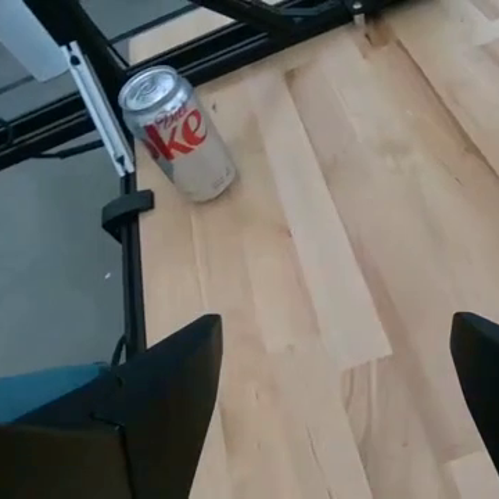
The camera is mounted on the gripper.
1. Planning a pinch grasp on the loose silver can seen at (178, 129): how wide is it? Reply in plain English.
To grasp the loose silver can seen at (178, 129), the gripper must open about 0.061 m.
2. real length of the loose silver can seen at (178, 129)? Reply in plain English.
The length of the loose silver can seen at (178, 129) is about 0.128 m.
